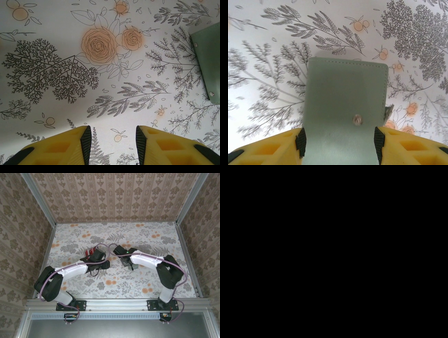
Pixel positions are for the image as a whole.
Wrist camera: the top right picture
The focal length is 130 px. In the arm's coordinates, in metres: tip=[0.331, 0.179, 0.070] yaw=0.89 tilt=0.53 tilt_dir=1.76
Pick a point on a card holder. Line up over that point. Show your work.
Card holder: at (344, 99)
Spot straight below the gripper: (329, 121)
Gap right in the picture ≈ 0.013 m
Gap up in the picture ≈ 0.019 m
Picture right, in the arm's axes = (cos(yaw), sin(yaw)) = (cos(0.89), sin(0.89)) = (0.629, 0.777)
Picture up, in the arm's axes = (-sin(yaw), cos(yaw)) = (-0.777, 0.629)
Move = gap right · picture right + gap up · picture up = 0.013 · (0.629, 0.777) + 0.019 · (-0.777, 0.629) = (-0.007, 0.022) m
Goal = tip + move = (0.331, 0.179) + (-0.007, 0.022) = (0.324, 0.201) m
Length of the move = √((-0.007)² + 0.022²) = 0.023 m
Already lined up (within 0.02 m)? 0.023 ≥ 0.02, so no
